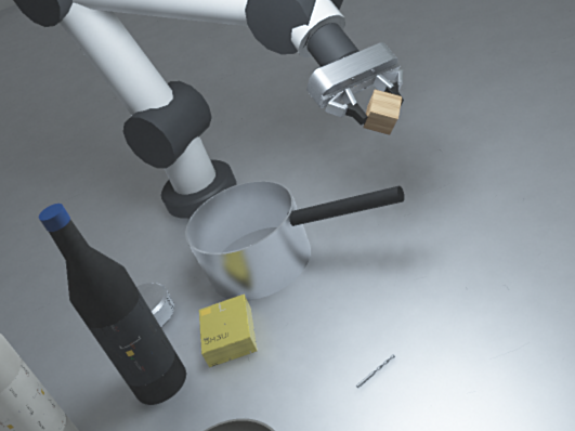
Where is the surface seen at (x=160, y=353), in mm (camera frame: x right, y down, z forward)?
(-162, 176, 897)

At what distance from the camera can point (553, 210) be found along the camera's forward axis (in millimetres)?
979

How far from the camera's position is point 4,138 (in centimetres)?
186.2

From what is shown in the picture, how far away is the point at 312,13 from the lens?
98.3cm

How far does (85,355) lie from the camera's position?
1050 mm

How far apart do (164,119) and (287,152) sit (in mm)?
272

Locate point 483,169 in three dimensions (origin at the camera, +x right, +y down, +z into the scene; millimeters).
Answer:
(303, -71, 1101)

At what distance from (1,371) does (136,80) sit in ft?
1.75

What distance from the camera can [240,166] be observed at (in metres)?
1.35

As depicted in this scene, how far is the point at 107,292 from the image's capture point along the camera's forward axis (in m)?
0.82

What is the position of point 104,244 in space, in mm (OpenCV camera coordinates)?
(-334, 52, 1282)

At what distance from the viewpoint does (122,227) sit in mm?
1307

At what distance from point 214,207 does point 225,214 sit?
0.083ft

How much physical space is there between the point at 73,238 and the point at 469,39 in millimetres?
981

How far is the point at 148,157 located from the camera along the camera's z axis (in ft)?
3.97

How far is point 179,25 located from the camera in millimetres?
2131

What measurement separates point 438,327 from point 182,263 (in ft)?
1.50

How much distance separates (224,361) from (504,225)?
42.7 centimetres
